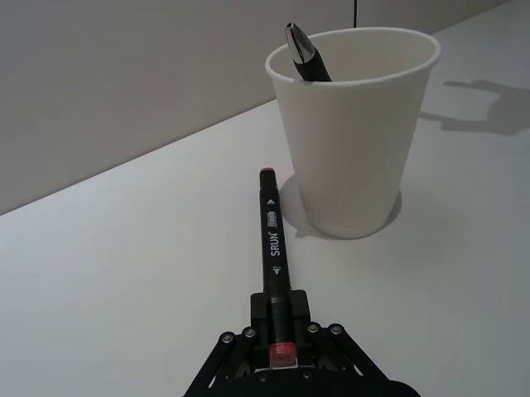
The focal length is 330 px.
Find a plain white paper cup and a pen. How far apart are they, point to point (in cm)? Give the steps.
Plain white paper cup: pixel (350, 126), depth ≈ 15.7 cm
Pen: pixel (308, 61), depth ≈ 14.0 cm
Gap across the image ≈ 3.3 cm
Depth gap = 15.7 - 14.0 = 1.7 cm
Distance = √(gap across the image² + depth gap²) = √(3.3² + 1.7²) = 3.7 cm
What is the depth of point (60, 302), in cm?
21.9
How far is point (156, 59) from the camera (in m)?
0.317
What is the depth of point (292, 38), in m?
0.132
